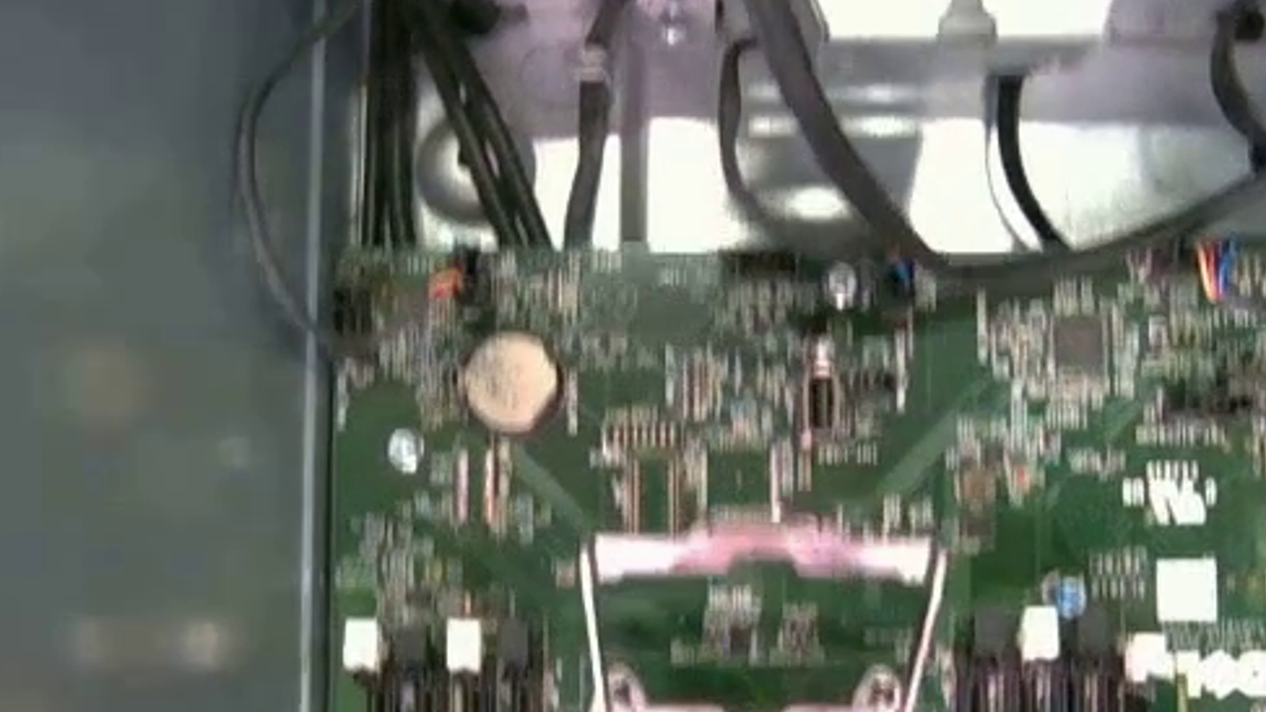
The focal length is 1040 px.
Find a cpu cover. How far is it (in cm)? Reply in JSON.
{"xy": [760, 539], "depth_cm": 22.2}
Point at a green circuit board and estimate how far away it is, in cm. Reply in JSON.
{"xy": [1098, 479], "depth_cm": 22.3}
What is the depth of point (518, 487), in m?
0.224
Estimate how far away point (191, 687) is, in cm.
16.9
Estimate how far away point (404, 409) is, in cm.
22.5
